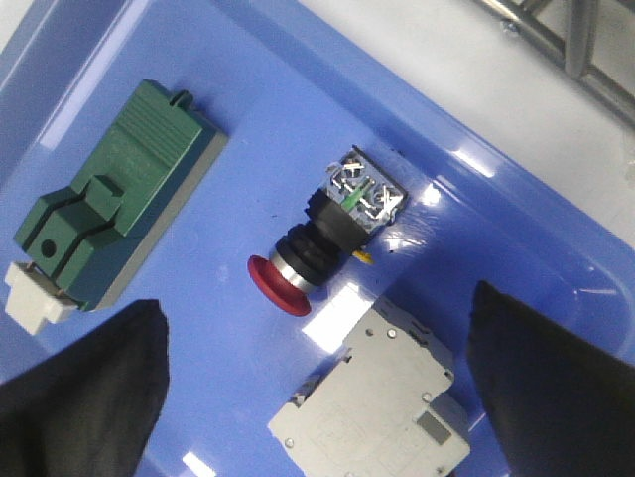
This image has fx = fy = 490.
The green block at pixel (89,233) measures 2.0in across.
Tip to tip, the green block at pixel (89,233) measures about 4.2in.
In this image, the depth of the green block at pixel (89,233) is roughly 9.3in.
